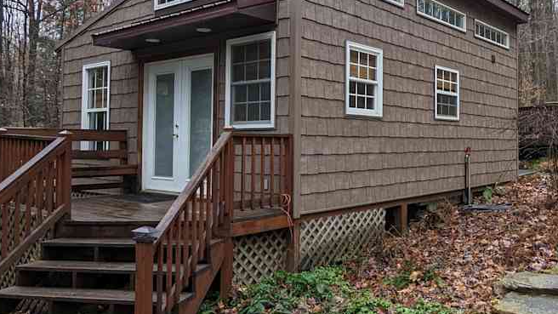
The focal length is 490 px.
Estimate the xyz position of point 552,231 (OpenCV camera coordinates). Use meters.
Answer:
(3.53, 0.99, 5.83)

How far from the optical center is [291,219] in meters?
6.13

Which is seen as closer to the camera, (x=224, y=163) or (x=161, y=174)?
(x=224, y=163)

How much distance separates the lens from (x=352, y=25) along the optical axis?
6.74m

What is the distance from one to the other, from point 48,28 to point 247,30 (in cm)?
1582

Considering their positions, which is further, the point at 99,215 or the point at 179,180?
the point at 179,180

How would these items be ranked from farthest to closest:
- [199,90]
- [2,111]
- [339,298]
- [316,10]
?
[2,111] > [199,90] > [316,10] > [339,298]

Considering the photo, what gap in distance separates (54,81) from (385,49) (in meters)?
15.6

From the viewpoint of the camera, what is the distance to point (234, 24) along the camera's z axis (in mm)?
6432

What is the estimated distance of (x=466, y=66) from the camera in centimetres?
910

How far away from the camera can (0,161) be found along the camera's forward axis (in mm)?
7295

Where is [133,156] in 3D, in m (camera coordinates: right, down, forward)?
(-2.27, -0.04, 8.68)

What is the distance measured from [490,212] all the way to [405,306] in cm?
432

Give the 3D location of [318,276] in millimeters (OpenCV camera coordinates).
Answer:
(488, 1350, 5705)

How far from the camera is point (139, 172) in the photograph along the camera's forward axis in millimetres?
8554

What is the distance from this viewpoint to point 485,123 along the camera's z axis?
32.0ft

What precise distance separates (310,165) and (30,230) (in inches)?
124

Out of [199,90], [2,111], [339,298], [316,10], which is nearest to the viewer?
[339,298]

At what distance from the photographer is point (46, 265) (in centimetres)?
567

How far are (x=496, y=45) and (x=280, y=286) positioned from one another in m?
7.56

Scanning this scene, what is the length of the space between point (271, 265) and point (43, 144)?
127 inches

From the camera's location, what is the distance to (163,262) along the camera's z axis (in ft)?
15.7

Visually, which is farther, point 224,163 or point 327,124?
point 327,124
